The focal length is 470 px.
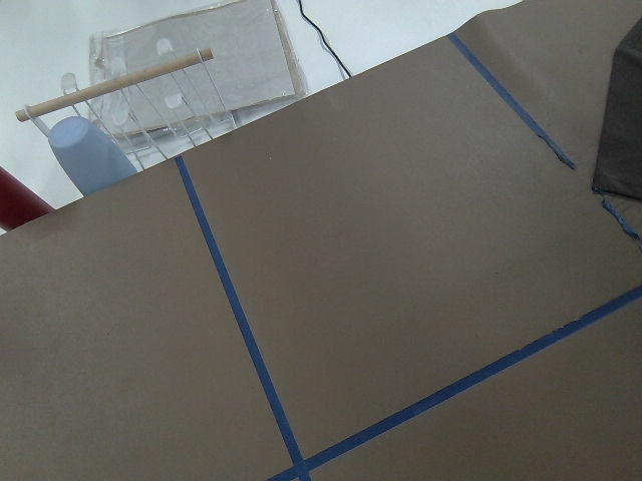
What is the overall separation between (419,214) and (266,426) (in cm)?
27.4

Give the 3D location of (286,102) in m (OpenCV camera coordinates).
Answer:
(-0.056, -0.225, 0.745)

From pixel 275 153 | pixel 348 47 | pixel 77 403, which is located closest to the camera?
pixel 77 403

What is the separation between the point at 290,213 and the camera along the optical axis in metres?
0.545

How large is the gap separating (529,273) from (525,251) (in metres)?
0.025

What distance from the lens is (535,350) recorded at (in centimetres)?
44.5

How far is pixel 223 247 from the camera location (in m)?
0.537

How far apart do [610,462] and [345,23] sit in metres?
0.744

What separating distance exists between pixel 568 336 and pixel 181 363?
0.385 m

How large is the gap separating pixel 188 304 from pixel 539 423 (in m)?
0.366

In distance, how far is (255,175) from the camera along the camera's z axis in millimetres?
574

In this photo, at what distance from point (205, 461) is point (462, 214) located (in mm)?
364

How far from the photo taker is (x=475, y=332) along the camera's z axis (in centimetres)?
45.9

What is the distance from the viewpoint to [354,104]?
1.983ft

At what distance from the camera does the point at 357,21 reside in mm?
819

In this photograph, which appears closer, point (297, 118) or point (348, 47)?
point (297, 118)

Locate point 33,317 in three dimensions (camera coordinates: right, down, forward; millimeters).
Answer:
(-325, 84, 526)

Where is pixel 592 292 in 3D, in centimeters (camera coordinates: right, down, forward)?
(26.9, 4.9, 46.2)

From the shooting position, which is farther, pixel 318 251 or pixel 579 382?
pixel 318 251

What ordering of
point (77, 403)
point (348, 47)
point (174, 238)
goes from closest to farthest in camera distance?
1. point (77, 403)
2. point (174, 238)
3. point (348, 47)

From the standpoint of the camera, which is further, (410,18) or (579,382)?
(410,18)

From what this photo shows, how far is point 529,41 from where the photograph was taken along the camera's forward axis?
0.613 m

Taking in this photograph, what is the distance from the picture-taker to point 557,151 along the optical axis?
21.07 inches
